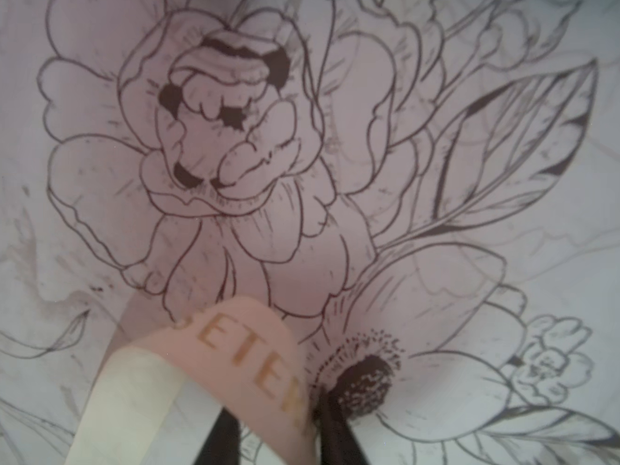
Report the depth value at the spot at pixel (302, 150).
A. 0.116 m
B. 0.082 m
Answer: B. 0.082 m
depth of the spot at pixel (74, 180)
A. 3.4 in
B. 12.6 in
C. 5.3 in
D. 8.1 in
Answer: A. 3.4 in
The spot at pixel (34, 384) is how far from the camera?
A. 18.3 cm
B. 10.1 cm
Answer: B. 10.1 cm
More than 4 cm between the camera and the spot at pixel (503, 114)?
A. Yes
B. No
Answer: A. Yes
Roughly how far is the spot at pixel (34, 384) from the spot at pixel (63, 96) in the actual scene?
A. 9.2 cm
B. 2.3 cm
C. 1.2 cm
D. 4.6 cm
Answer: A. 9.2 cm
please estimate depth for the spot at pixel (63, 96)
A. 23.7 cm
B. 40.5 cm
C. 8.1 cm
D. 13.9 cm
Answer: C. 8.1 cm
